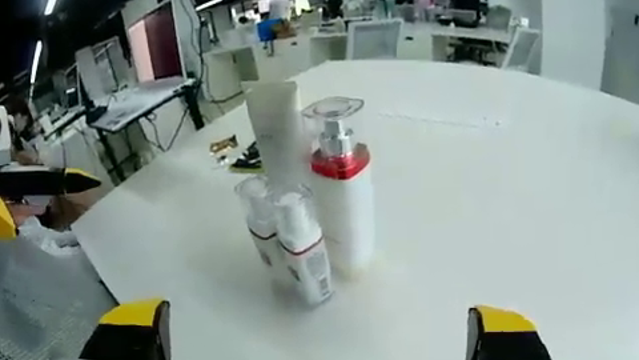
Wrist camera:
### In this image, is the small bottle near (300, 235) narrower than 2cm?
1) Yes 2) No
2

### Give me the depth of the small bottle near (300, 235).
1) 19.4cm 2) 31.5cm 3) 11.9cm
1

